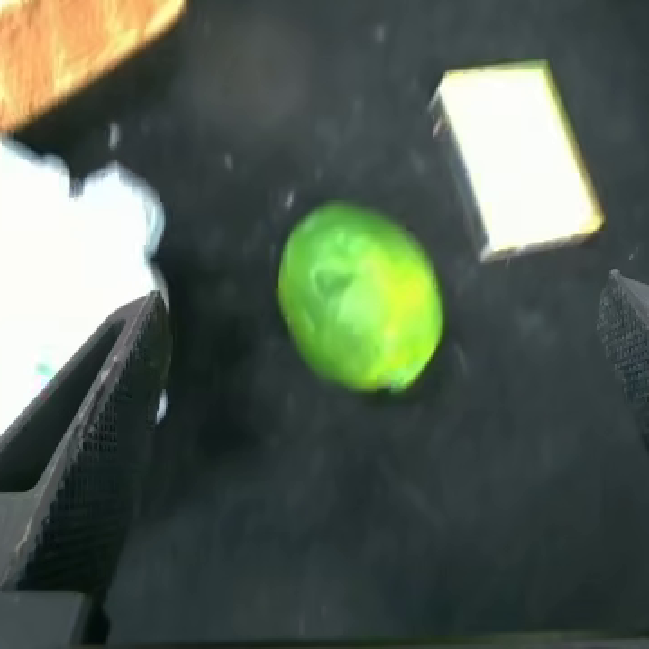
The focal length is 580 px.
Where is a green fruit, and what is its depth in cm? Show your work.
Pixel: (357, 289)
Edges: (282, 260), (438, 338)
Size in pixels = √((438 - 282)² + (338 - 260)²) = 174 px
Real size ≈ 7.1 cm
Distance from the camera = focal length · real size / size in pixels = 580 · 7.1 / 174 = 23.7 cm
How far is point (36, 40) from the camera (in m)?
0.249
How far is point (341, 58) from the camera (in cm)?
31.8
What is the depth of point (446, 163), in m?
0.313
